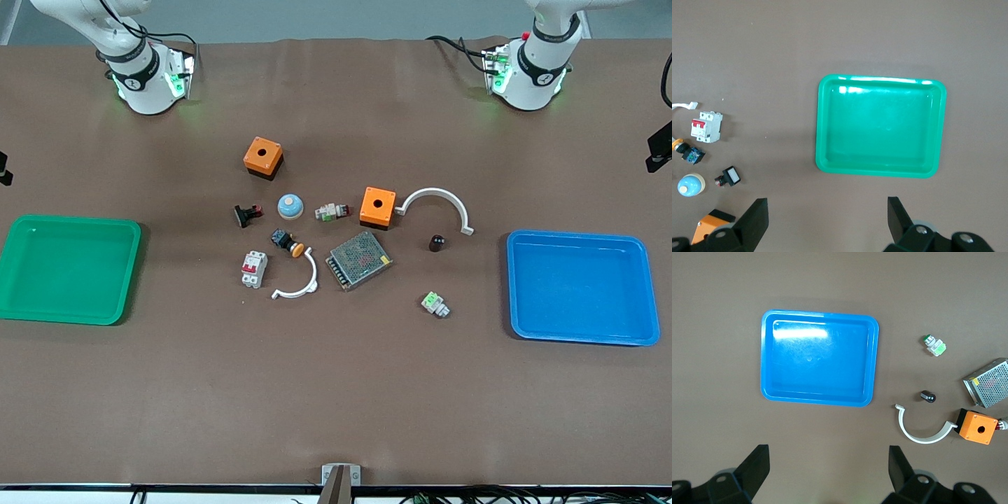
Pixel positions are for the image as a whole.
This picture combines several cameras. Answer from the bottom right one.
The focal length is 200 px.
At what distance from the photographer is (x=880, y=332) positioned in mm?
598

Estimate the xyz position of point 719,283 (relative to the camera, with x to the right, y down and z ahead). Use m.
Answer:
(-0.355, -0.280, 0.585)

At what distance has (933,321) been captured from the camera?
59.0cm

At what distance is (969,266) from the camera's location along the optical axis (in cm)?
56.4

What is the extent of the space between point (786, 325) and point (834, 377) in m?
0.209

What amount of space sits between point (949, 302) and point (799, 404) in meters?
0.538

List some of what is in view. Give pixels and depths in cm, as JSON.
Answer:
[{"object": "blue tray", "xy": [818, 315], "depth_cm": 56.5}]

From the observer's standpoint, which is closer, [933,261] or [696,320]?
[933,261]

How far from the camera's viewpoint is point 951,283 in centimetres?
57.2

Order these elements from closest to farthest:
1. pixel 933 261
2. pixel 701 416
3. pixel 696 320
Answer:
pixel 933 261 < pixel 696 320 < pixel 701 416

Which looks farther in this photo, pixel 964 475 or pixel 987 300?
pixel 964 475

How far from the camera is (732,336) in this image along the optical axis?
0.609 metres

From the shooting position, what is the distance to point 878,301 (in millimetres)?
584

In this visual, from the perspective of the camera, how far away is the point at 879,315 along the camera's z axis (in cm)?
59.1

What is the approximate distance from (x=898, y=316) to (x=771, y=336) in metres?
0.378

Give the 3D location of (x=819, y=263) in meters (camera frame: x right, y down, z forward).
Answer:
(-0.063, -0.331, 0.571)

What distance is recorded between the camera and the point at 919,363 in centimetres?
61.1

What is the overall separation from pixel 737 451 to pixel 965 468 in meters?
0.753
